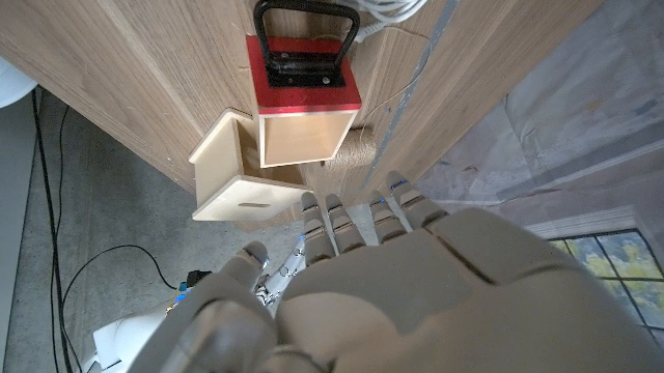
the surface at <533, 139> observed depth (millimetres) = 514
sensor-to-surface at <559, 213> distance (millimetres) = 486
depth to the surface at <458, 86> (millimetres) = 441
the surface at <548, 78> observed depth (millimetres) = 465
